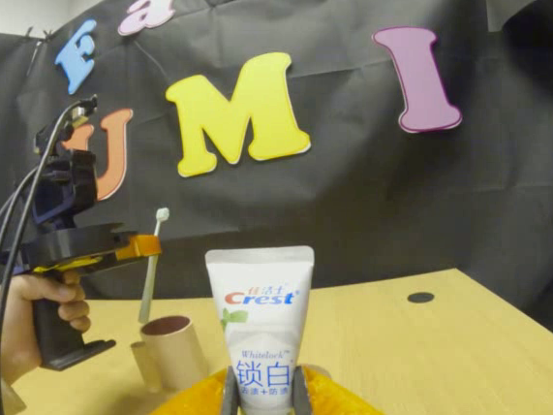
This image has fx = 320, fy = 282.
Need depth of the spot at (97, 221) from the camera. A rough figure will do.
85 centimeters

Need depth of the spot at (386, 95) from the camera. A rough figure will do.
63 centimeters

Need depth of the spot at (373, 11) from the camera. A rough figure will do.
64 centimeters

Need depth of the spot at (461, 56) from the camera. A rough figure will do.
56 centimeters

Need depth of the spot at (263, 277) from the camera. A rough figure will do.
11 centimeters

Need depth of the spot at (147, 393) from the camera. A rough figure will do.
32 centimeters

